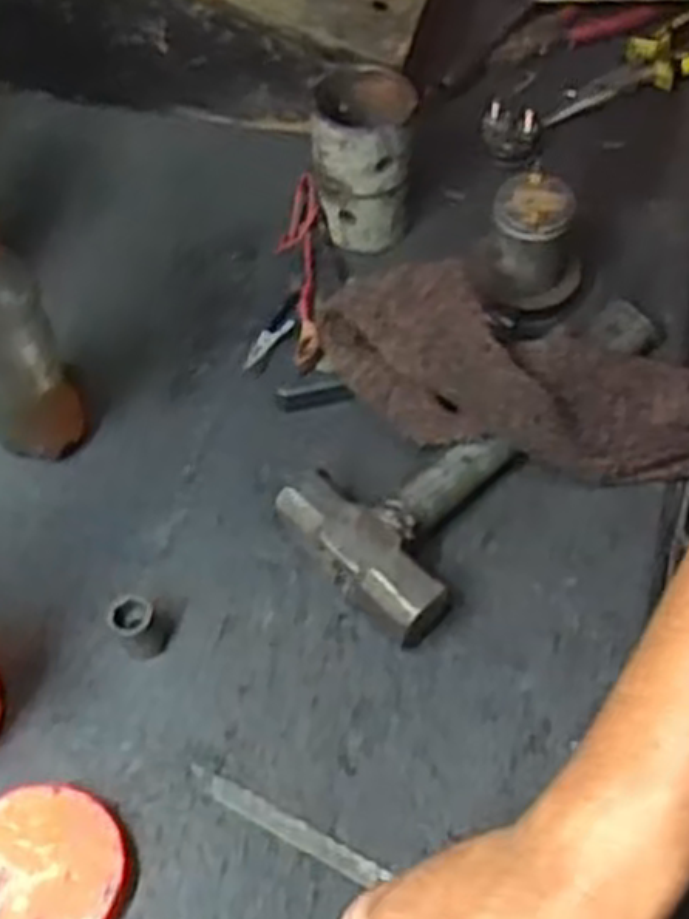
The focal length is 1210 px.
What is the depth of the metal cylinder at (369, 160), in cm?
81.6
